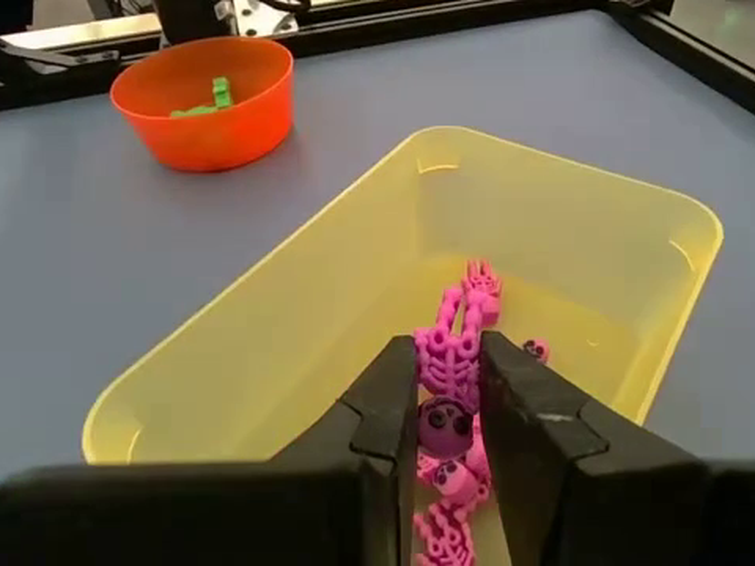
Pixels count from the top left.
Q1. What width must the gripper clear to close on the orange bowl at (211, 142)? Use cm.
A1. Roughly 11.3 centimetres.

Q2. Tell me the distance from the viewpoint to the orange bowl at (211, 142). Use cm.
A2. Roughly 31.4 centimetres.

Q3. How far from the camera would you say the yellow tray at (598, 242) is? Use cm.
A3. Roughly 21.5 centimetres.

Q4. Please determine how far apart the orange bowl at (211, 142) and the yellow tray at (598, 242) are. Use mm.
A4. Roughly 233 millimetres.

